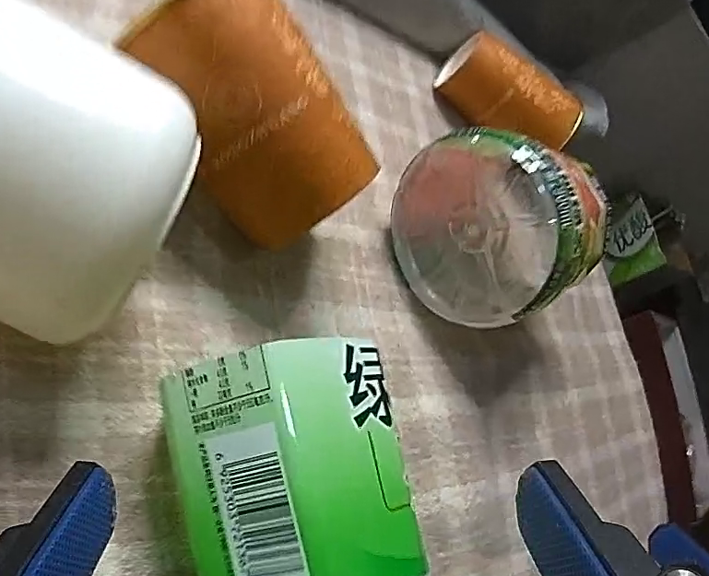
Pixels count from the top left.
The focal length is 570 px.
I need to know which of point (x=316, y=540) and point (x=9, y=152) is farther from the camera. point (x=316, y=540)
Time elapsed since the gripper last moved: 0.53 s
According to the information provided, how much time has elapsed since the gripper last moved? 0.53 s
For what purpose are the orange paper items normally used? Holding drinks.
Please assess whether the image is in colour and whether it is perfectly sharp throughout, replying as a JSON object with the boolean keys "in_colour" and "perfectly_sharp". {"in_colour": true, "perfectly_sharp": false}
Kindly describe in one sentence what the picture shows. The picture shows a checked cloth surface bearing a green package with a barcode, two orange paper cups, a clear container with a colourful label lying on its side, and a smooth white object, with blue-padded gripper fingers visible at the lower edges.
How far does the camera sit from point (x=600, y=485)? 12.4 inches
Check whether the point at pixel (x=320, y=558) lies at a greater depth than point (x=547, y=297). no
